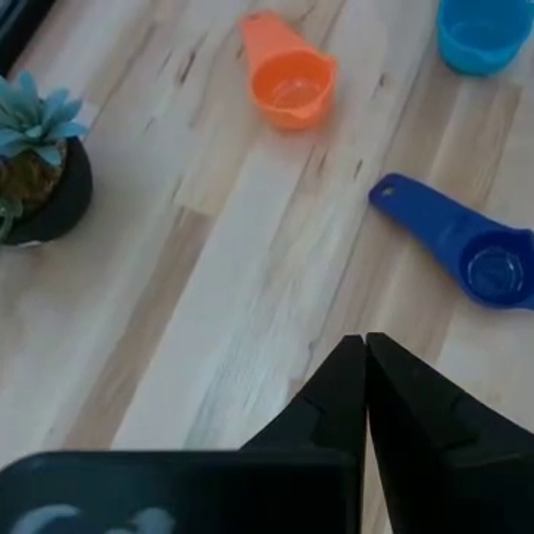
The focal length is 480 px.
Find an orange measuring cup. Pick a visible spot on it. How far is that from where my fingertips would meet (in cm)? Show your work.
Where the fingertips would meet: pixel (363, 356), depth ≈ 11.0 cm
Orange measuring cup: pixel (292, 71), depth ≈ 36.1 cm
Forward = object depth - fingertip depth = 36.1 - 11.0 = 25.1 cm
Right of the fingertips ≈ -3.0 cm
Down from the fingertips ≈ -17.0 cm
Straight-line distance = √(forward² + right² + down²) = √(25.1² + (-3.0)² + (-17.0)²) = 30.5 cm
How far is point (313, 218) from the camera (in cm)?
34.3
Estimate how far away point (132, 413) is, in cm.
31.1
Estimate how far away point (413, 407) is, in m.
0.070
